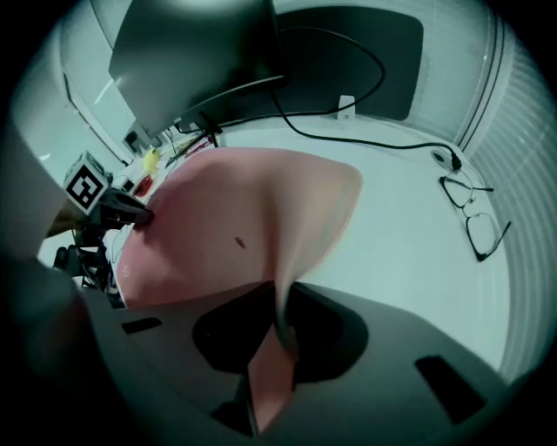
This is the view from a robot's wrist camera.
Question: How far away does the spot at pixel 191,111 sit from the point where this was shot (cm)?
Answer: 22.8 centimetres.

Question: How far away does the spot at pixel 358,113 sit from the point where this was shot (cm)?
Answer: 23.1 centimetres.

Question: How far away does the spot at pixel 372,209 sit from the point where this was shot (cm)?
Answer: 14.9 centimetres.

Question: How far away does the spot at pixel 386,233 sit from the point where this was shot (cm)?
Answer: 12.8 centimetres.

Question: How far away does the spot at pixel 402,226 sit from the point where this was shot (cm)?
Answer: 12.4 centimetres.

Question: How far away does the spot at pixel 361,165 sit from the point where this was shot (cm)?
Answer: 17.8 centimetres.

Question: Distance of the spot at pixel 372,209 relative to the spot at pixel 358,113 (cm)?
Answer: 25.8 centimetres.

